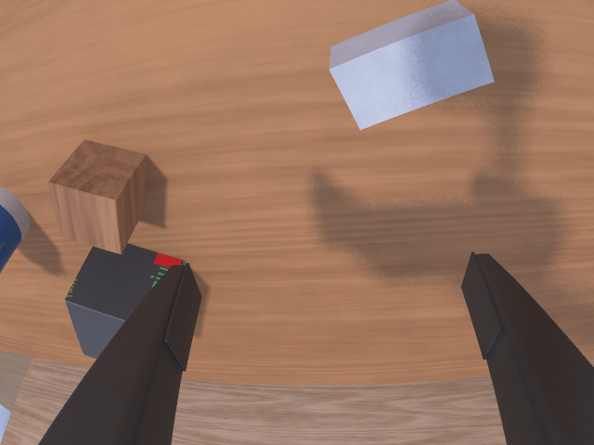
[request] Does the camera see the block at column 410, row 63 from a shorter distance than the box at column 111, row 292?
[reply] Yes
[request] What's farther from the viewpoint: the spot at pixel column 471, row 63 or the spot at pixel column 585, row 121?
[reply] The spot at pixel column 585, row 121
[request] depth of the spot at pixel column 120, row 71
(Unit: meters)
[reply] 0.188 meters
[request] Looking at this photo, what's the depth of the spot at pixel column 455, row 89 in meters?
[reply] 0.148 meters
